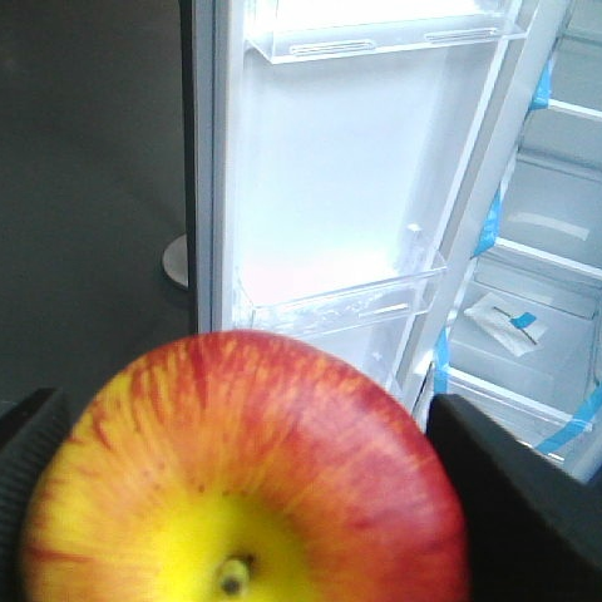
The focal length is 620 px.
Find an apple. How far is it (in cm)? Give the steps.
Pixel: (237, 467)
Endpoints: (48, 466), (440, 466)
Span in pixels = 440 − 48 = 392 px
Actual span ≈ 5.8 cm
Depth = focal length × actual span / span in pixels = 620 × 5.8 / 392 = 9.2 cm
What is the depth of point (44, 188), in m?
2.187
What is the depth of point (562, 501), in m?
0.079
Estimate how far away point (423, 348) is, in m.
1.072
